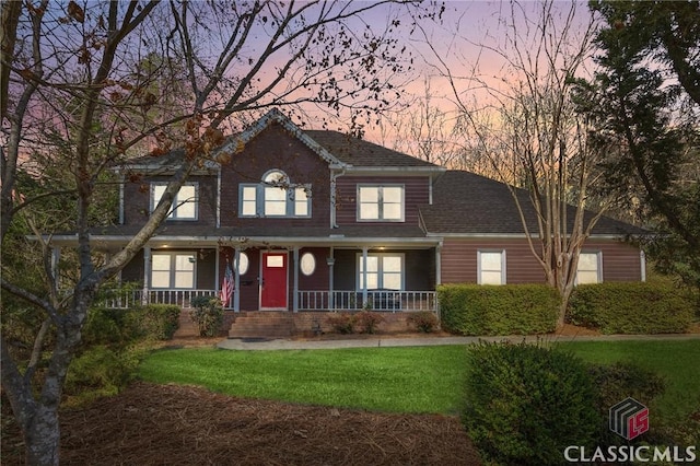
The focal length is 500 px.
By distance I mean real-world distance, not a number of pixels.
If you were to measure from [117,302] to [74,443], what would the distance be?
42.3 ft

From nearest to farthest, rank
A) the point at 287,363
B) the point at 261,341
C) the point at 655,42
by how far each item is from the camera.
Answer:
the point at 655,42 < the point at 287,363 < the point at 261,341

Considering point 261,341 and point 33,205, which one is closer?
point 33,205

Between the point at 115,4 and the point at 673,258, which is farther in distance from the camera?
the point at 673,258

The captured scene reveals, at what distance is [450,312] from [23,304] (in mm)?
11762

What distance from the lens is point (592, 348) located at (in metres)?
12.8

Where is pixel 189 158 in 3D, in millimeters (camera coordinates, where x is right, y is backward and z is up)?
(-1229, -3871, 574)

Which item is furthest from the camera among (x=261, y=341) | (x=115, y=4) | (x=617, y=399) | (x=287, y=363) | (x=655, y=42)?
(x=261, y=341)

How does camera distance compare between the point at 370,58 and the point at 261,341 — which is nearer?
the point at 370,58

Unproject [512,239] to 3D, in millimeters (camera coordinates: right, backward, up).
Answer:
(6329, -19672, -234)

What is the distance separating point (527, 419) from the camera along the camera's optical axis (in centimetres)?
460

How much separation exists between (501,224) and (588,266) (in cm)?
390

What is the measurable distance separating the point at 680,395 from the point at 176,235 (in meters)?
15.7

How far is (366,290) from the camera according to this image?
18719 mm

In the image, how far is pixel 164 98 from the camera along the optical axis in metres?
5.45

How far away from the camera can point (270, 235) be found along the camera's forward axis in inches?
714

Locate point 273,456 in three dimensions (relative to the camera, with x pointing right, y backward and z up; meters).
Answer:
(-0.73, -4.88, -2.16)

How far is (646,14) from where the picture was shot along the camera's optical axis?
6.10 m

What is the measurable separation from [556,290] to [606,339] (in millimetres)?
2090

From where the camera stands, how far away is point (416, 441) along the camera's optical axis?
213 inches

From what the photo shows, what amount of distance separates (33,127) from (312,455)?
13.7 feet

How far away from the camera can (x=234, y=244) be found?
17.0 m

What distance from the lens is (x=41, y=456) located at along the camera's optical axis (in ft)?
12.5
